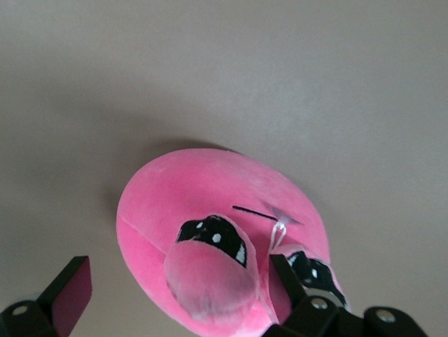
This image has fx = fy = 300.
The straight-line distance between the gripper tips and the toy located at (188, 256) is 2 cm.
